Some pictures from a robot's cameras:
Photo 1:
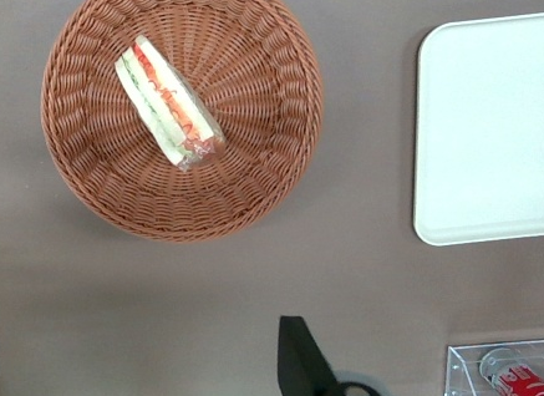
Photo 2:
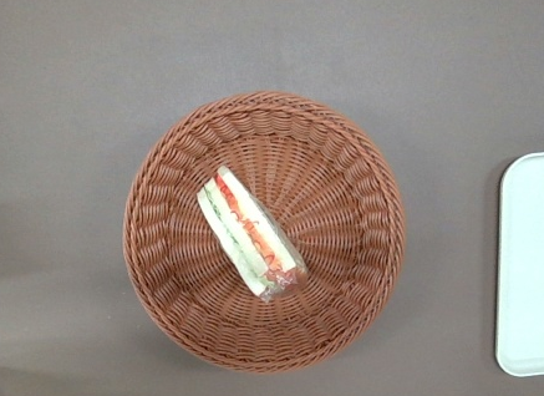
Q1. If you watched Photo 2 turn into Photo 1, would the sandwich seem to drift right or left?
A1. left

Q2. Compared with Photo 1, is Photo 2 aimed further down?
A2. no

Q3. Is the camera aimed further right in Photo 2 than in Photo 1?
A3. no

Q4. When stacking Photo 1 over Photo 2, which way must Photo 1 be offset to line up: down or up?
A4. down

